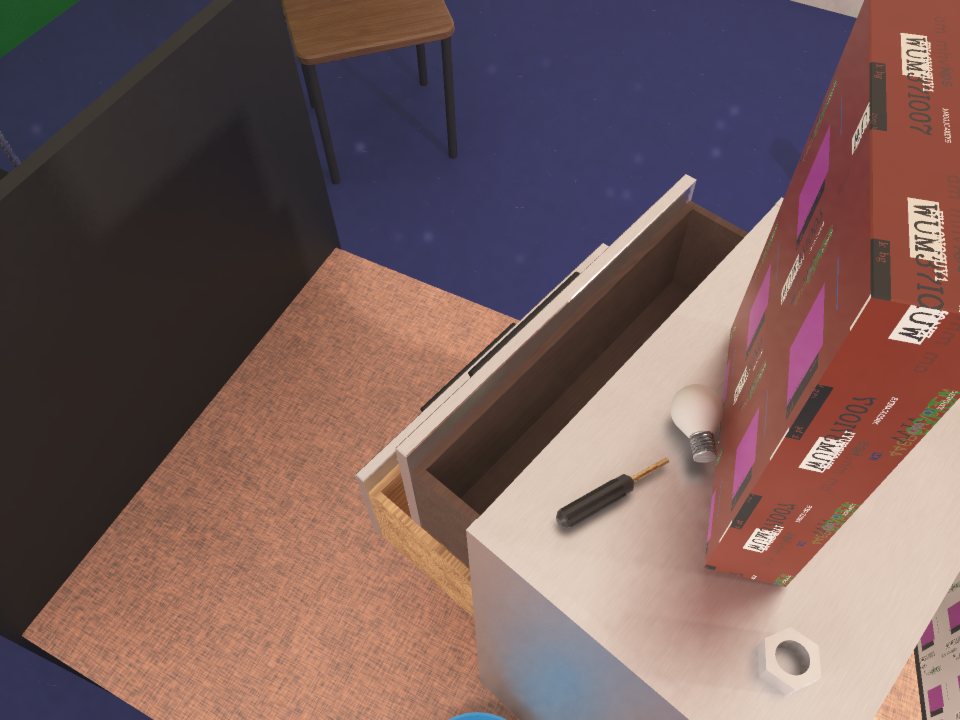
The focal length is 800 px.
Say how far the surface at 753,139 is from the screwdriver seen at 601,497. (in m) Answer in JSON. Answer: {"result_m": 2.325}
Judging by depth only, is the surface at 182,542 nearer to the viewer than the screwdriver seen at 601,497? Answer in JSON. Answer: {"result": false}
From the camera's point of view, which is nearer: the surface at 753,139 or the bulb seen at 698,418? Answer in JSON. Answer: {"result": "bulb seen at 698,418"}
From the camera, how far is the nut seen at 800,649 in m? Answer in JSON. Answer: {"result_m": 0.495}
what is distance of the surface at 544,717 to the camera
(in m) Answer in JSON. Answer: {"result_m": 0.805}
